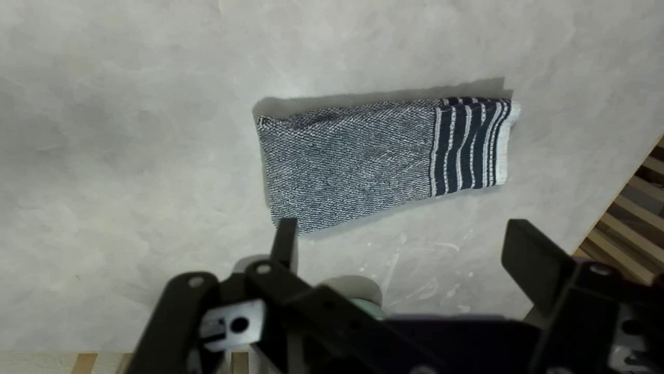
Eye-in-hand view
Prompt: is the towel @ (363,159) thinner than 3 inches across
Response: no

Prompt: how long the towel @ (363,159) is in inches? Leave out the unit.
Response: 12.8

